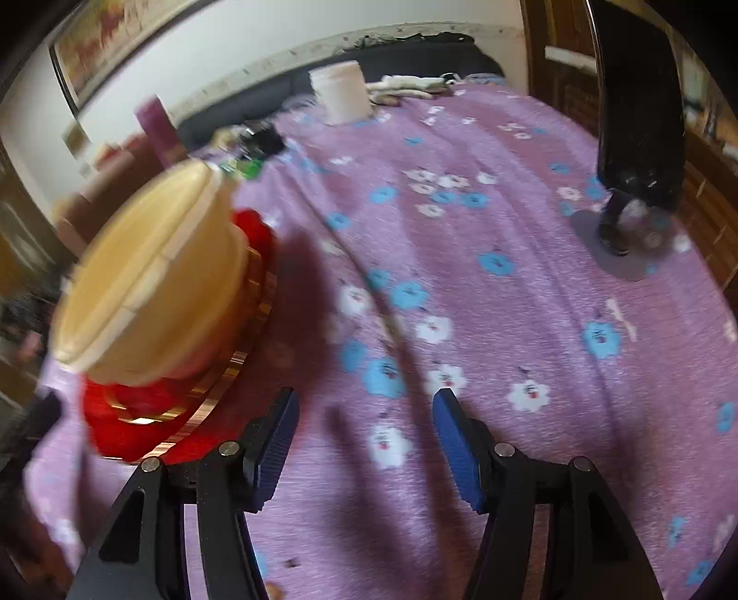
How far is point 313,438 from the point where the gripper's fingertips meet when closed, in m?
0.036

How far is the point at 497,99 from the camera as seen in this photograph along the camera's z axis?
34.0cm

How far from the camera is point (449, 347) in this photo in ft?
0.483

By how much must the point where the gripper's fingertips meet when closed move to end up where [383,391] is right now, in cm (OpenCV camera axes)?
(0.8, -0.5, -1.1)

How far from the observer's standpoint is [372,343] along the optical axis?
138 mm

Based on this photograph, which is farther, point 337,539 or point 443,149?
point 443,149

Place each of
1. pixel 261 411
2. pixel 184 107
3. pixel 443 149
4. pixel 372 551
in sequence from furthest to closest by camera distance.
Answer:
pixel 184 107, pixel 443 149, pixel 261 411, pixel 372 551

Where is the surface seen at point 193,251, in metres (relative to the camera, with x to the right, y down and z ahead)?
(-0.070, -0.027, 0.099)

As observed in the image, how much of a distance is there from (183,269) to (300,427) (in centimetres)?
9.6

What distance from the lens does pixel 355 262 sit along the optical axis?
19.6cm

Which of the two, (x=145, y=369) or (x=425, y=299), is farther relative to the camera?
(x=425, y=299)

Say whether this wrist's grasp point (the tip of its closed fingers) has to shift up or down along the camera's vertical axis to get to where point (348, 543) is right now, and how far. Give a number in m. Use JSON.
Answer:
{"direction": "down", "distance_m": 0.066}

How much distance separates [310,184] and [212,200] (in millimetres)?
185

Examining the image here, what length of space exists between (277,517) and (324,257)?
15.9 cm

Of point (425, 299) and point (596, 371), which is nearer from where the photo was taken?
point (596, 371)

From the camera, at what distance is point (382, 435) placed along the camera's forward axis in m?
0.111

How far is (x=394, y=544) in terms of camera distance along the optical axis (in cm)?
9.5

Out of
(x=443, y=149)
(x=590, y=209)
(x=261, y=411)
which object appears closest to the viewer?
(x=261, y=411)

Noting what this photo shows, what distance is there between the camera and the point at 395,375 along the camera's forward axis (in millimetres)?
125

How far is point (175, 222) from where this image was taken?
0.091 metres

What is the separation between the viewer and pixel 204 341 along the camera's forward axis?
0.122 meters

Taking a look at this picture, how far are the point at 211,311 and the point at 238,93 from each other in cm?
167.7

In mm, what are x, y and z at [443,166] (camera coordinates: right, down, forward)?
(80, -153, 248)

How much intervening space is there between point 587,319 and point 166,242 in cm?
20.3

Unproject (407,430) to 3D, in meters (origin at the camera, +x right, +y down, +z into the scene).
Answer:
(0.018, 0.046, 0.110)

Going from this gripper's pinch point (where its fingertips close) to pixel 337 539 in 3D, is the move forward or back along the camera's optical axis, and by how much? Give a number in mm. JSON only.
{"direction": "back", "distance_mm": 28}

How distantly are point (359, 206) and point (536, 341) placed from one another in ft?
0.584
